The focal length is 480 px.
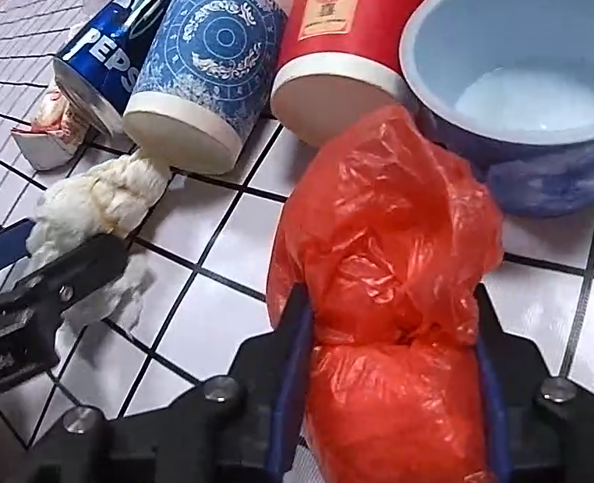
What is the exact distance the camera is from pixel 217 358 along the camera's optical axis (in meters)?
0.166

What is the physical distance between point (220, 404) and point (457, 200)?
0.063 m

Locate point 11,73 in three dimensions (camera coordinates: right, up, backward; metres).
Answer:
(-0.324, 0.166, -0.438)

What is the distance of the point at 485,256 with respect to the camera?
9.9 cm

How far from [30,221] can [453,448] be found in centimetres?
23.1

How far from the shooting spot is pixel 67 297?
16.0 cm

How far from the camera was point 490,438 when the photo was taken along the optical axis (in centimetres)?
7.6

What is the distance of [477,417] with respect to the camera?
0.282ft

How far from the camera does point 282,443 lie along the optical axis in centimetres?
7.6

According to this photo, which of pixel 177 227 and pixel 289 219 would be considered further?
pixel 177 227

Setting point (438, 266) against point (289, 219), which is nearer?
point (438, 266)

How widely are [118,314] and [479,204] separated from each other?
15.6cm

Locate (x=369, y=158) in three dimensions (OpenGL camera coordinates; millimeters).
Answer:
(16, 19, -107)

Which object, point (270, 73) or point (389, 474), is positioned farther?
point (270, 73)

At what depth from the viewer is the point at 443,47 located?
14.5 cm

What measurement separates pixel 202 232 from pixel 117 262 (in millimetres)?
38

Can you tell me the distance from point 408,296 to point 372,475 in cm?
3.8

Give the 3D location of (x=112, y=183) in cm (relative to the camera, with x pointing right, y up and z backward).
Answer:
(-7.6, 2.1, -18.6)

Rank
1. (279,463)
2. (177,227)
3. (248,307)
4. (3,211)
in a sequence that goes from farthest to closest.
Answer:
1. (3,211)
2. (177,227)
3. (248,307)
4. (279,463)

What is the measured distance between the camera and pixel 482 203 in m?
0.099

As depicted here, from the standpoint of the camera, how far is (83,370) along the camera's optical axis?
0.618ft

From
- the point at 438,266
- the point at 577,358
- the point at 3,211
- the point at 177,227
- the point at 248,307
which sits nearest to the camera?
the point at 438,266

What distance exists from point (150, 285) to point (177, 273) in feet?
0.046
